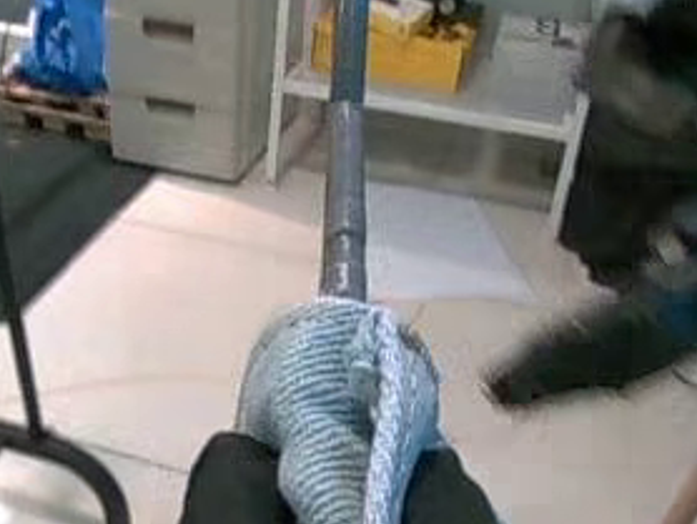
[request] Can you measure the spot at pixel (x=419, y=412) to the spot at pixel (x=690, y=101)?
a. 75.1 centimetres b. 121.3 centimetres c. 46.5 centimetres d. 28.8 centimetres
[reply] d
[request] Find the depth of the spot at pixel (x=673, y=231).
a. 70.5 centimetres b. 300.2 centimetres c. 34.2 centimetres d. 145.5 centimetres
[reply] c
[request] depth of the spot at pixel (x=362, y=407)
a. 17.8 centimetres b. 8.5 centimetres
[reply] b
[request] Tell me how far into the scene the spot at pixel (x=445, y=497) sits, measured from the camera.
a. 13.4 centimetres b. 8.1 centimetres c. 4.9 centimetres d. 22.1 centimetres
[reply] b
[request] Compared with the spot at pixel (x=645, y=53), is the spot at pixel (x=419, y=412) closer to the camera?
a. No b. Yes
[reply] b
